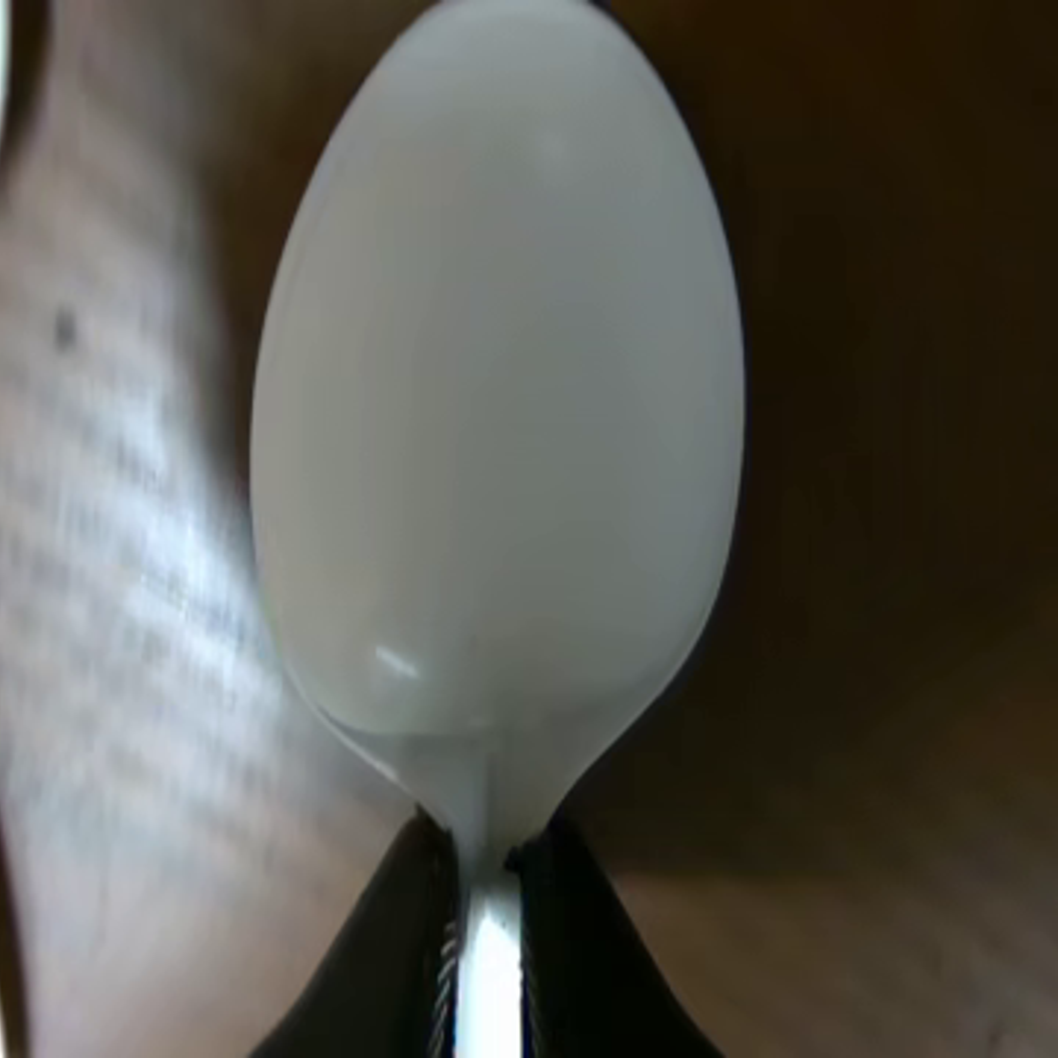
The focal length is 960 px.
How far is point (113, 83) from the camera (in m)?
0.063
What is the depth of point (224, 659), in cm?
8.8
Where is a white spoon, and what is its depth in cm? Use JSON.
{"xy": [501, 442], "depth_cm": 7.3}
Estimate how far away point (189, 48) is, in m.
0.062
